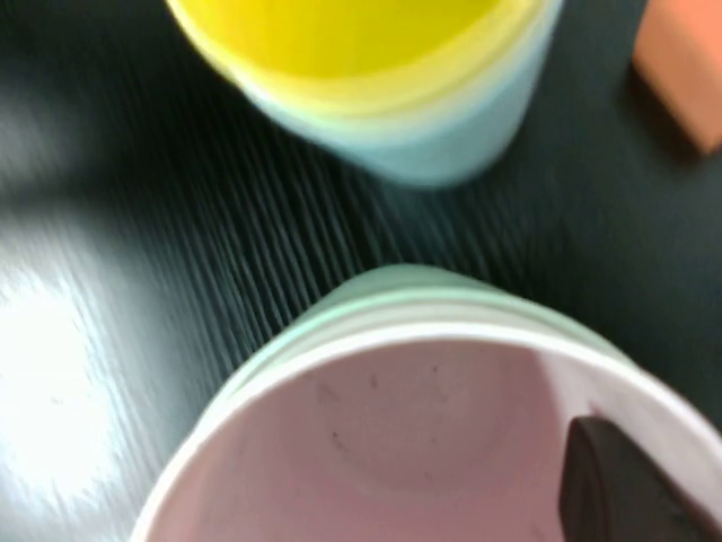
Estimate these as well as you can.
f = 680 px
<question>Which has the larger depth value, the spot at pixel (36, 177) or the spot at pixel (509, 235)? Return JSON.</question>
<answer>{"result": "spot at pixel (36, 177)"}</answer>
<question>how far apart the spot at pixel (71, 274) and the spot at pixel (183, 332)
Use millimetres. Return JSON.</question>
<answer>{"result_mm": 48}</answer>
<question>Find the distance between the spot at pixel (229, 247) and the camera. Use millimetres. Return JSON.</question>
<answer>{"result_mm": 232}</answer>
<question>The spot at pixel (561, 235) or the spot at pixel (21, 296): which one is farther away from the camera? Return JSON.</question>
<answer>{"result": "spot at pixel (21, 296)"}</answer>
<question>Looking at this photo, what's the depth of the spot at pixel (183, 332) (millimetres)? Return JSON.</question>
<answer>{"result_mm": 234}</answer>
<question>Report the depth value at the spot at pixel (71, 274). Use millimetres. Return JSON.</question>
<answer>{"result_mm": 244}</answer>
